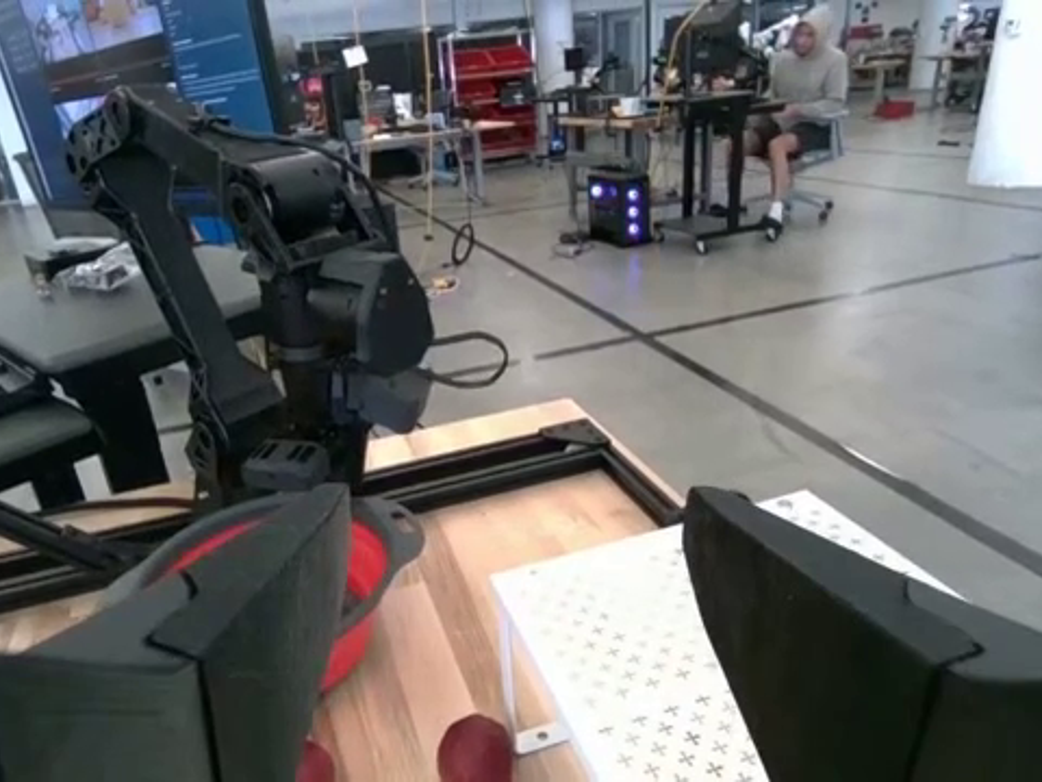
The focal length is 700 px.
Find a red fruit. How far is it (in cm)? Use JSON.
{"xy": [478, 746], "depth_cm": 41.8}
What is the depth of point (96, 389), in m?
0.867
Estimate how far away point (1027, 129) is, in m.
4.922
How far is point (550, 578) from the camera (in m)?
0.404
